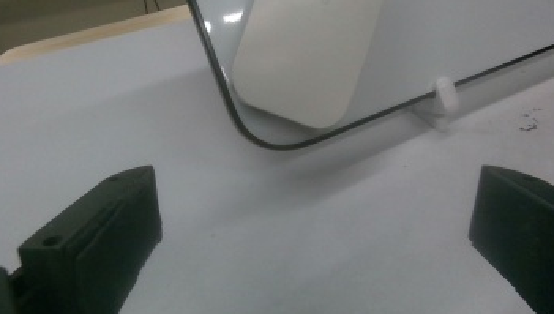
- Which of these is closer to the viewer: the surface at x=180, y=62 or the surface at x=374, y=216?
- The surface at x=374, y=216.
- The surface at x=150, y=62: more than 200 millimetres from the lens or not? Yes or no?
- Yes.
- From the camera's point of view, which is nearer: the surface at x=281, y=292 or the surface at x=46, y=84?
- The surface at x=281, y=292.
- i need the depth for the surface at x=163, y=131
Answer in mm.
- ~258 millimetres.
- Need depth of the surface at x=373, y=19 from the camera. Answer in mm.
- ~170 millimetres.
